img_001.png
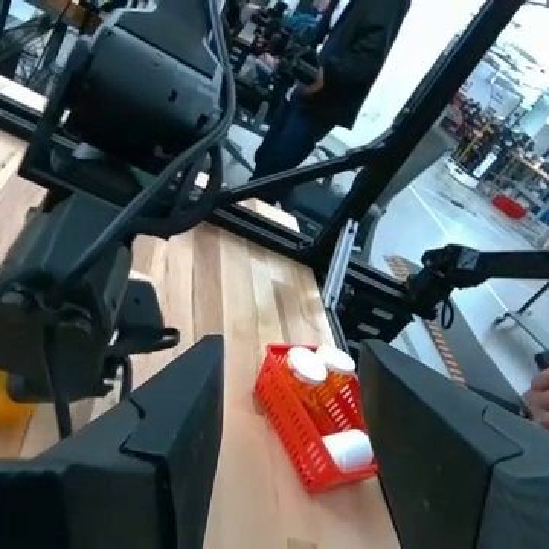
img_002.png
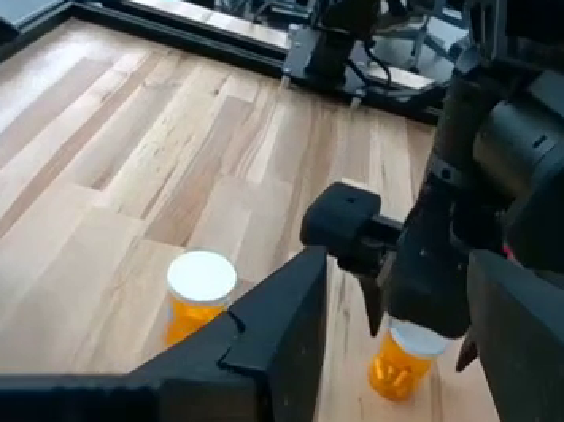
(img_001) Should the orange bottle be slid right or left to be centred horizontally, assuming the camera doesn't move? right
